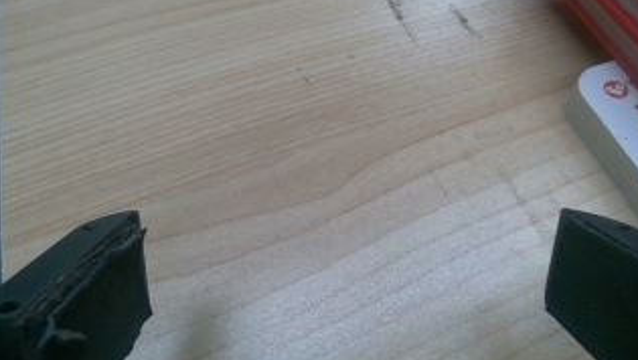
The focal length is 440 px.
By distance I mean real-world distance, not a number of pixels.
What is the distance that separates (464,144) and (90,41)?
0.143 m

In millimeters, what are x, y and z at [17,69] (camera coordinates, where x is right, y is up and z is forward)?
(-114, 42, 162)

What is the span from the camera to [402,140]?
14.0cm

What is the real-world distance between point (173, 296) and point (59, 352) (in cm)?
5.8

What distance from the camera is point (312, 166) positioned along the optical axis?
0.136m

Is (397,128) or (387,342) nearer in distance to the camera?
(387,342)

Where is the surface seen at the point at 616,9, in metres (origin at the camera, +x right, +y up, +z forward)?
(0.087, 0.050, 0.134)

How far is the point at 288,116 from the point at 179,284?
0.210 feet

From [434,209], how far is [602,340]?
0.055 meters

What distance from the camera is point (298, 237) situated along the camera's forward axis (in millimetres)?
124

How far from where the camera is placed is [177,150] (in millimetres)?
141

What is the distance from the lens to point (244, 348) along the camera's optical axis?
0.108m

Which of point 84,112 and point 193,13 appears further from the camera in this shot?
point 193,13

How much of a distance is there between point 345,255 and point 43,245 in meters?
0.089

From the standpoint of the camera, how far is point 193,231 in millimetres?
126

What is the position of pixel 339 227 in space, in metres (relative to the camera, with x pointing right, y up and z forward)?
(0.006, -0.014, 0.125)

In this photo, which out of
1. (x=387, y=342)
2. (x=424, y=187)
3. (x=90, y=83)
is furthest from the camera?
(x=90, y=83)

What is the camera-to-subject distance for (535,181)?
131mm

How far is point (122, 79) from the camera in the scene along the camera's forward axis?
0.517 ft

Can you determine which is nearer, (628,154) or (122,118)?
(628,154)

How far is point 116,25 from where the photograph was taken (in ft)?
0.566

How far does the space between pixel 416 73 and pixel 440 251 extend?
6.5 cm

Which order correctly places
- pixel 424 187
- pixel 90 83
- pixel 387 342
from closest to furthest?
pixel 387 342, pixel 424 187, pixel 90 83
